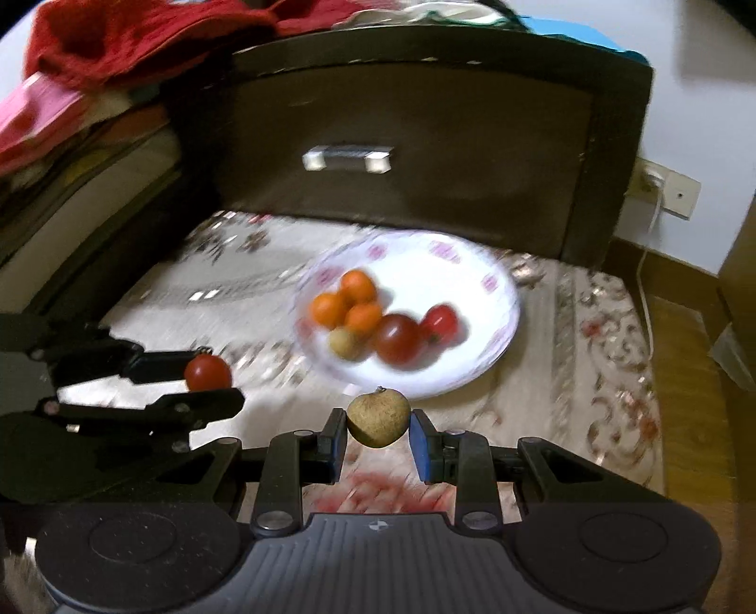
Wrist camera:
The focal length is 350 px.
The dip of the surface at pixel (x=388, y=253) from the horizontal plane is 38 deg.
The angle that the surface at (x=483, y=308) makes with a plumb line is 57 deg.
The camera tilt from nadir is 44 deg.
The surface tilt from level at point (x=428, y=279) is 12 deg.
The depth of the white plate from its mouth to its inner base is 0.028 m.
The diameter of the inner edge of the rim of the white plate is 0.165 m.
